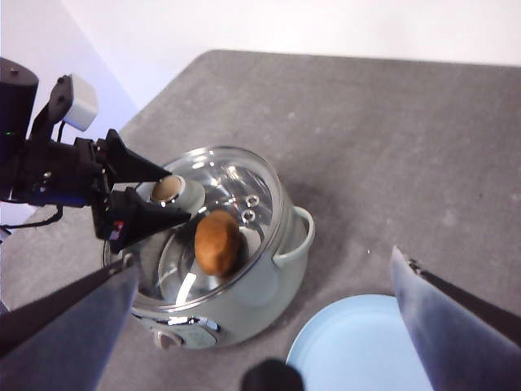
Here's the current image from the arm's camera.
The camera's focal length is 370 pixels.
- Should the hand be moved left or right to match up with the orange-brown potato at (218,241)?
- Left for the orange-brown potato at (218,241).
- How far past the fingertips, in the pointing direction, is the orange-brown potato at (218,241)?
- 28.8 cm in the pointing direction.
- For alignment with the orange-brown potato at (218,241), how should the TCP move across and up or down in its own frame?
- Move the gripper 5.9 cm left and 14.7 cm down.
